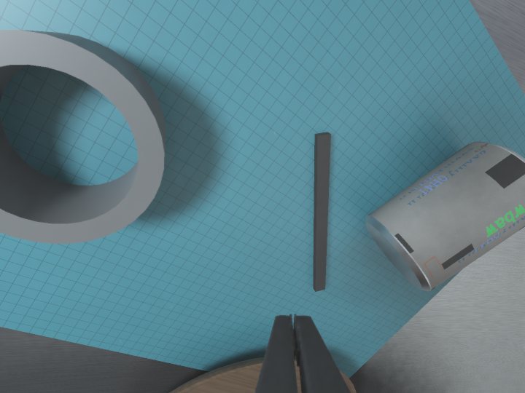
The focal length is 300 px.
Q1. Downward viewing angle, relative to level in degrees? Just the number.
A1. 59

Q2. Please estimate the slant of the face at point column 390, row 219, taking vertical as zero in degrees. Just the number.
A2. 2

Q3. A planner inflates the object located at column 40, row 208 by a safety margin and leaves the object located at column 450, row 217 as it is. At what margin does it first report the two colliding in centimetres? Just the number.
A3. 16

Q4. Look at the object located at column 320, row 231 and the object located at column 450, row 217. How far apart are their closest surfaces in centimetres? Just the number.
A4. 3

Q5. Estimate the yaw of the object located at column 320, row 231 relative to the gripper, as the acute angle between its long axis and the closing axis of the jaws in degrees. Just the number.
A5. 86

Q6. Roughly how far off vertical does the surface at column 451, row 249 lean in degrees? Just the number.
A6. 69

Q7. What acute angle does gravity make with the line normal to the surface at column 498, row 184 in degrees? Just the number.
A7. 49

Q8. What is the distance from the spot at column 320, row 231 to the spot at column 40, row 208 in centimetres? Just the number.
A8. 20

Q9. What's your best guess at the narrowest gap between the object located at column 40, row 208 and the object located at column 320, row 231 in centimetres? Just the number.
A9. 10

